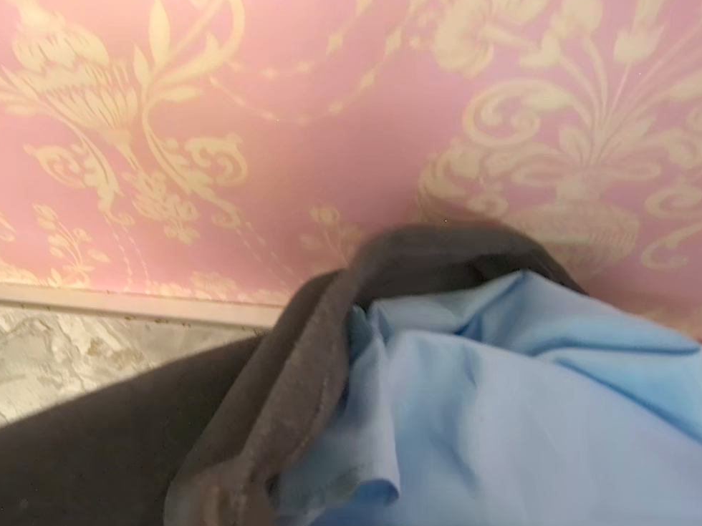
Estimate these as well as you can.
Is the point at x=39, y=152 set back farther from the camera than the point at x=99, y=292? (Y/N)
N

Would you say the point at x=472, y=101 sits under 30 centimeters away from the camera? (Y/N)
Y

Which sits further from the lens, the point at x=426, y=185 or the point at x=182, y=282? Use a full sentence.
Comparing the point at x=426, y=185 and the point at x=182, y=282, the more distant object is the point at x=182, y=282.

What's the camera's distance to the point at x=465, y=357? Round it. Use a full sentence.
In this image, the depth of the point at x=465, y=357 is roughly 26 centimeters.

